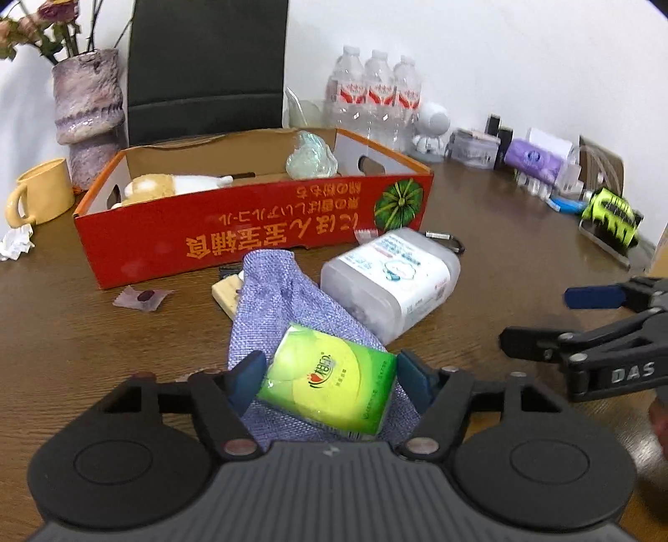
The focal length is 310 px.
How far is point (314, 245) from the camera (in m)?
0.286
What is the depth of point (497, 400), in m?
0.082
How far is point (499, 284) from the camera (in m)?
0.273
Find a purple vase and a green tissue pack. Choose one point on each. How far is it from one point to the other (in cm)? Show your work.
Purple vase: pixel (96, 126), depth ≈ 34.1 cm
Green tissue pack: pixel (335, 382), depth ≈ 14.2 cm
Gap in the image plane ≈ 47.3 cm
Depth gap = 34.1 − 14.2 = 19.9 cm
Total distance = √(gap in the image plane² + depth gap²) = √(47.3² + 19.9²) = 51.3 cm
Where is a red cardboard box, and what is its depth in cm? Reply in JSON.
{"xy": [177, 234], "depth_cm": 21.9}
